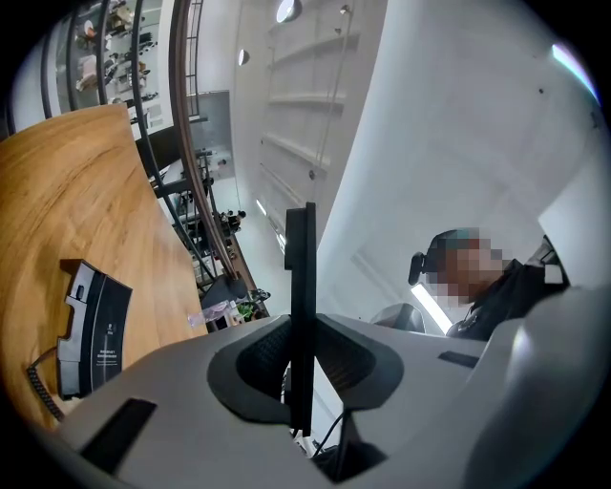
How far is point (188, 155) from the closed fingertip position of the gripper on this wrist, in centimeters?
93.8

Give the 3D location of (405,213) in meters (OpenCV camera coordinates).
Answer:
(1.728, -0.530, 2.128)

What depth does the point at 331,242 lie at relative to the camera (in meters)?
2.19

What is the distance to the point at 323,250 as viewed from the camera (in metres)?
2.23

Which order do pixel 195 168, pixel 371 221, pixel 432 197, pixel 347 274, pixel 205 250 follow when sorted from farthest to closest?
pixel 347 274
pixel 371 221
pixel 205 250
pixel 432 197
pixel 195 168

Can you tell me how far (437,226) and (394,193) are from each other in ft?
2.89

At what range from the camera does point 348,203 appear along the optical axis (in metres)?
1.73

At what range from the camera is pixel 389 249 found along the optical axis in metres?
2.60

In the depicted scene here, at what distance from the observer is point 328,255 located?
254.8 centimetres

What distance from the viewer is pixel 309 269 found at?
0.329 ft

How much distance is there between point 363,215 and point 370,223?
55.2 cm

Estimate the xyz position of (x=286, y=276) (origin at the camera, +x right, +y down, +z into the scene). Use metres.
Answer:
(-0.638, 1.224, 5.412)

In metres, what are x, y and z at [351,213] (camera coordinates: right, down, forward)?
(0.681, -0.441, 1.953)

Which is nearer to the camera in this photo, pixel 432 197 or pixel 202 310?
pixel 202 310

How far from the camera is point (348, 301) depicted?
4065 millimetres

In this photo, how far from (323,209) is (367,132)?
93.4 cm

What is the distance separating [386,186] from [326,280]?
8.580 ft

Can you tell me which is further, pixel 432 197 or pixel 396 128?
pixel 432 197

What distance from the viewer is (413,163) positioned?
1718mm

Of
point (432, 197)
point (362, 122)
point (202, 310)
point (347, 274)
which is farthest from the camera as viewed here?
point (347, 274)

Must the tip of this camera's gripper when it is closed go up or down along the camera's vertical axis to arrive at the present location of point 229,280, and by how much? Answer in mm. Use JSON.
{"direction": "down", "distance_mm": 310}

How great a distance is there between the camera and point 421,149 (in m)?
1.52

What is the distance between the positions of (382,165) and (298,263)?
207.1 cm

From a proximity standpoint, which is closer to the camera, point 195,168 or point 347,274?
point 195,168

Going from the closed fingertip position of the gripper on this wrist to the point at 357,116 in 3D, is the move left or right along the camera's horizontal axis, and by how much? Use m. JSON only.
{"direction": "right", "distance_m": 0.424}

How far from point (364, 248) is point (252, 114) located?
19.750 feet

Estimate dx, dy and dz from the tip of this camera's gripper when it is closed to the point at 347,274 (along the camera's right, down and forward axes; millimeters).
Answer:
(1181, 752, 3612)
